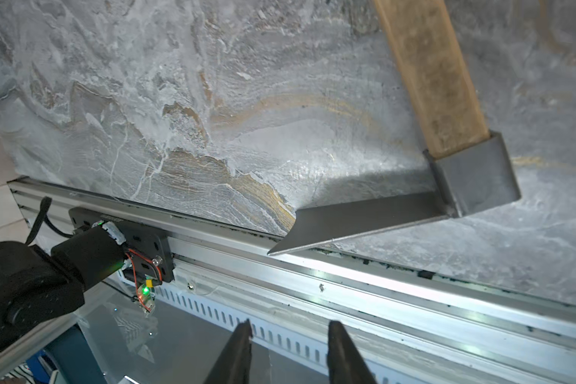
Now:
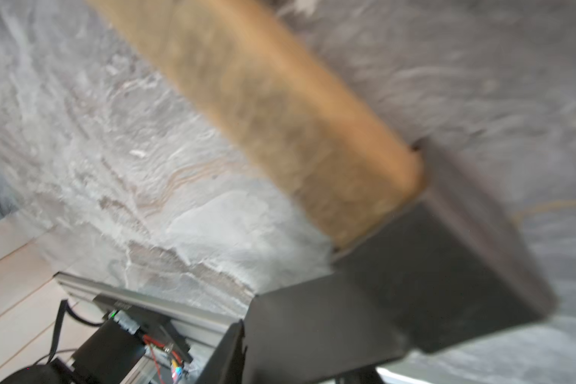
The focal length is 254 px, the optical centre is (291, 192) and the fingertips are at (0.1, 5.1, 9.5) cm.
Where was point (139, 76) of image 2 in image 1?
[282, 25]
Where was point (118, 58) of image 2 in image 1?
[273, 9]
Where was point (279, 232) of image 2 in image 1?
[334, 154]
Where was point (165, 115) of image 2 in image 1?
[288, 56]
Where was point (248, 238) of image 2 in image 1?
[305, 157]
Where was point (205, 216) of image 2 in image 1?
[277, 134]
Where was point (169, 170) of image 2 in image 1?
[265, 94]
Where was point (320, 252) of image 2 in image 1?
[357, 171]
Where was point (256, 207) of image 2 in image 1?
[325, 133]
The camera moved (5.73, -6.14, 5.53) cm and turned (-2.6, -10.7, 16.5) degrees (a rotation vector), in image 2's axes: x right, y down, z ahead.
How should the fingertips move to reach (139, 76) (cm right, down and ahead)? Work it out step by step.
Same point in image 1: (282, 25)
Lens distortion: small
Corrected for the turn = (282, 25) rotated by (2.6, 10.7, -16.5) degrees = (279, 12)
Parallax in x = 279 − 139 = 140 px
Pixels from centre = 279 − 291 = -12 px
Depth = (focal length × move right − pixels from centre × move ahead) ÷ parallax = (254 × 5.73 − (-12) × 5.53) ÷ 140 = (1455.42 − (-66.36)) ÷ 140 = 1521.78 ÷ 140 = 10.9 cm
Right of the camera ≈ -6.5 cm
Down from the camera ≈ -4.6 cm
From the fingertips = (right, down, depth) − fingertips = (-6.5, -4.6, 10.9) − (0.1, 5.1, 9.5) = (-6.6, -9.7, 1.4) cm
Is that point where the fingertips would close? no
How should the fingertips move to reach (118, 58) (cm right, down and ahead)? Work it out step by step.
Same point in image 1: (273, 9)
Lens distortion: small
Corrected for the turn = (273, 9) rotated by (2.6, 10.7, -16.5) degrees = (266, 0)
Parallax in x = 266 − 118 = 148 px
Pixels from centre = 266 − 291 = -25 px
Depth = (focal length × move right − pixels from centre × move ahead) ÷ parallax = (254 × 5.73 − (-25) × 5.53) ÷ 148 = (1455.42 − (-138.25)) ÷ 148 = 1593.67 ÷ 148 = 10.8 cm
Right of the camera ≈ -7.3 cm
Down from the camera ≈ -5.3 cm
From the fingertips = (right, down, depth) − fingertips = (-7.3, -5.3, 10.8) − (0.1, 5.1, 9.5) = (-7.4, -10.4, 1.3) cm
Is that point where the fingertips would close? no
